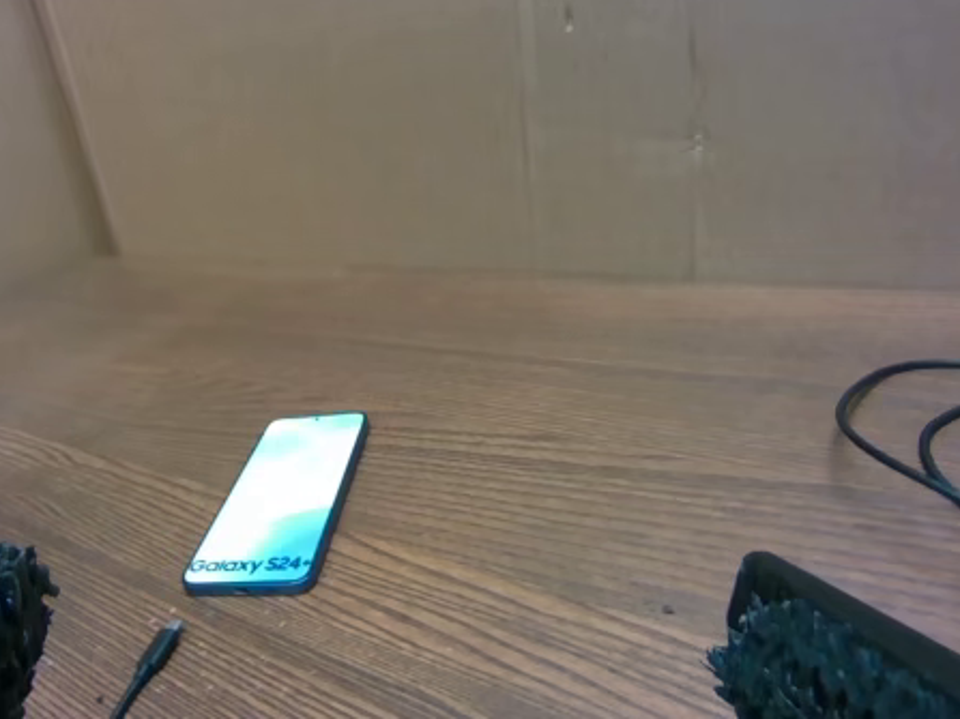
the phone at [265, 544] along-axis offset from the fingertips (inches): 9
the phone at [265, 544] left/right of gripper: left
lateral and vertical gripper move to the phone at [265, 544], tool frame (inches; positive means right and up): -3, -8
